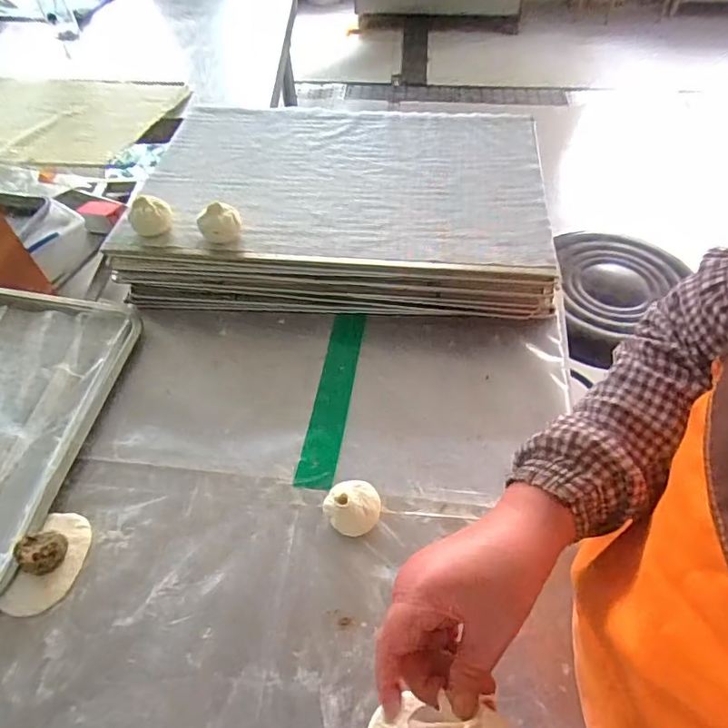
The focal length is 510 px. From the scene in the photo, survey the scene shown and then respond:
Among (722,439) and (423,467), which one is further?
(423,467)

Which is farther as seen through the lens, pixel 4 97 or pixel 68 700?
pixel 4 97

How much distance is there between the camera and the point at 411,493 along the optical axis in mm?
557

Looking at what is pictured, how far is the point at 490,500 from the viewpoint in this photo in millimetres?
548

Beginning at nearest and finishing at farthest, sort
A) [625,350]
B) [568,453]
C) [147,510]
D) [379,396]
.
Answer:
[568,453]
[625,350]
[147,510]
[379,396]

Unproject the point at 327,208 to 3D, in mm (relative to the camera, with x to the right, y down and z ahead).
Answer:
(-53, -224, 739)

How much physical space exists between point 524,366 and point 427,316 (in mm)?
148

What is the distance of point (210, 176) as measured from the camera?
2.574 feet

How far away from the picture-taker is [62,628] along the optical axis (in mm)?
486

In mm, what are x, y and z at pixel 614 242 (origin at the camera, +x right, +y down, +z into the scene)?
(490, -237, 1006)

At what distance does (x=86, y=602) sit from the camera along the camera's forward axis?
50.1 cm

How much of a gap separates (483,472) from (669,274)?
63.8 cm

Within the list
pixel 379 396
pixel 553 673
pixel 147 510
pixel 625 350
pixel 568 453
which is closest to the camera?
pixel 568 453

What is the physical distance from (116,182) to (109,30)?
661 mm

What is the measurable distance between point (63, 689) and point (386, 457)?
14.46 inches

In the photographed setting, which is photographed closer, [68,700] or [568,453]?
[568,453]

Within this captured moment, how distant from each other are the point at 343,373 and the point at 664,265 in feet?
2.257

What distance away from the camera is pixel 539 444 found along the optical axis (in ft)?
1.118

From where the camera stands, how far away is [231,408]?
2.085 feet

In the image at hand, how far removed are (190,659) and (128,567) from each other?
114 mm

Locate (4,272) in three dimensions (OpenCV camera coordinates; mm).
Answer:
(-750, -190, 1070)

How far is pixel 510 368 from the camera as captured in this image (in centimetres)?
66.3

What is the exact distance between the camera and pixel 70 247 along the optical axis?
167.1cm
